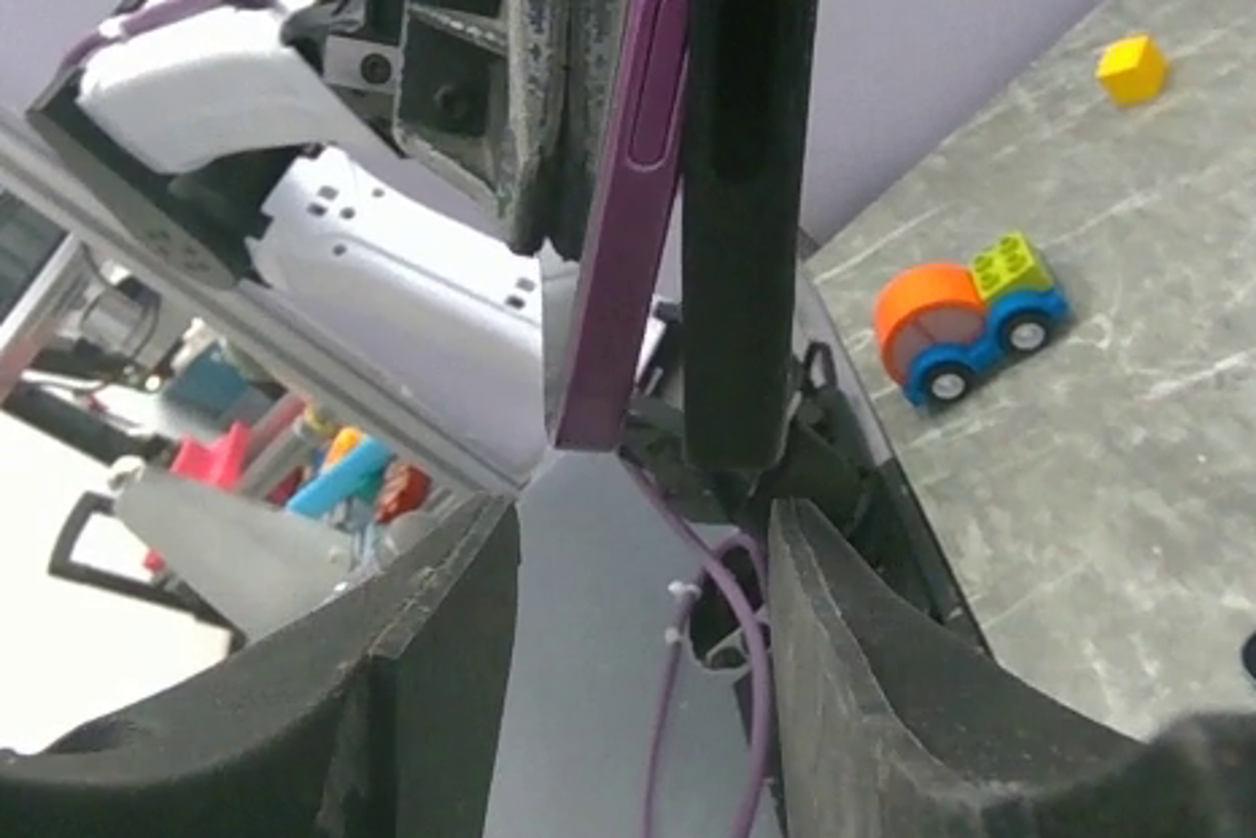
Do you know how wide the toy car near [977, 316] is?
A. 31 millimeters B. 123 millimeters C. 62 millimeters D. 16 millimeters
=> C
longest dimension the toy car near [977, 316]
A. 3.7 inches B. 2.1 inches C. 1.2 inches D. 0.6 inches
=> A
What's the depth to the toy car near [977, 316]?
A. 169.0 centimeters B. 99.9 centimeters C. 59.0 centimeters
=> C
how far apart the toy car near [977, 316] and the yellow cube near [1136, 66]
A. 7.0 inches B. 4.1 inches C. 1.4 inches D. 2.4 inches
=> A
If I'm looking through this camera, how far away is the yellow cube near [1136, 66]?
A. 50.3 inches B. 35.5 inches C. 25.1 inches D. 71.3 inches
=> C
